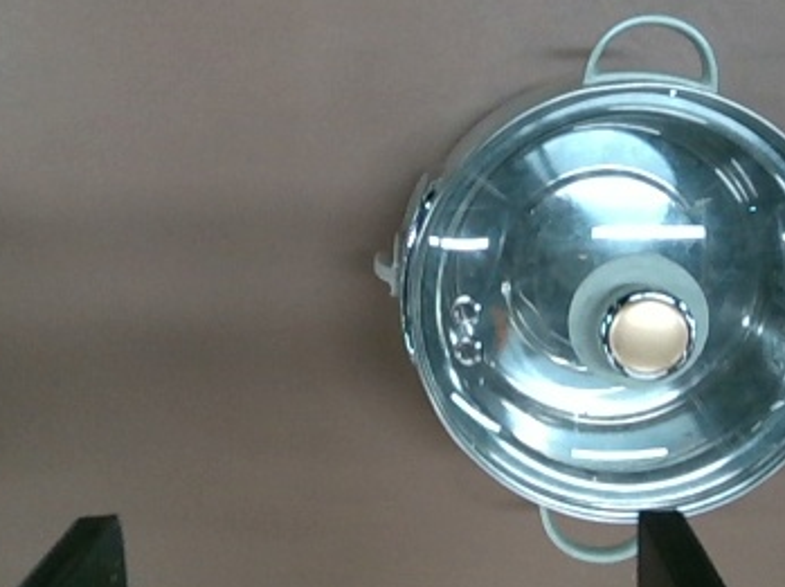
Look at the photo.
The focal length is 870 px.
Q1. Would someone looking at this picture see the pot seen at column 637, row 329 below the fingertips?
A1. No.

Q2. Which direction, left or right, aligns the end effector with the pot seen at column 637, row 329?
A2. Right.

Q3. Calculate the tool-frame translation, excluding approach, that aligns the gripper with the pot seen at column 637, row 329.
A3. Right by 10.8 cm / down by 2.6 cm.

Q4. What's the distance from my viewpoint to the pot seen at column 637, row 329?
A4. Approx. 41.6 cm.

